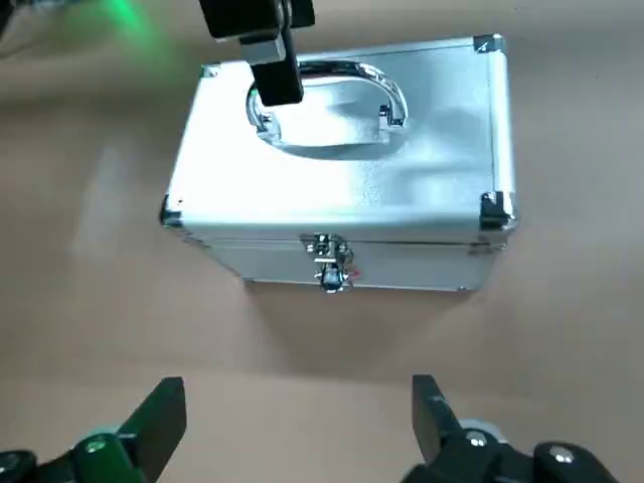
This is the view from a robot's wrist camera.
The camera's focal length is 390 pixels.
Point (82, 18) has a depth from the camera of 69.8 centimetres.
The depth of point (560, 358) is 33.0 centimetres.
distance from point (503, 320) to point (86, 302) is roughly 46.2 centimetres
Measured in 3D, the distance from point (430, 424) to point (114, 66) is 71.5 centimetres.
